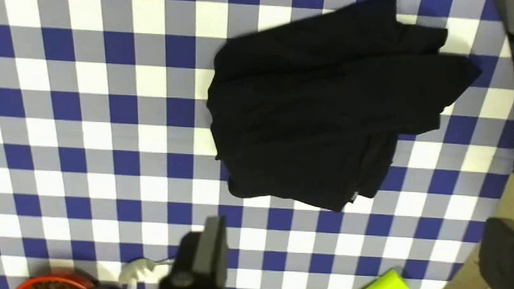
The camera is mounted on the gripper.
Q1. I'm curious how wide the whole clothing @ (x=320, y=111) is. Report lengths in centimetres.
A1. 38.1 cm or so.

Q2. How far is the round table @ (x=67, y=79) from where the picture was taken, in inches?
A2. Its depth is about 26.1 in.

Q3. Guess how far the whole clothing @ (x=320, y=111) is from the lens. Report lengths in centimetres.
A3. It's about 64.8 cm away.

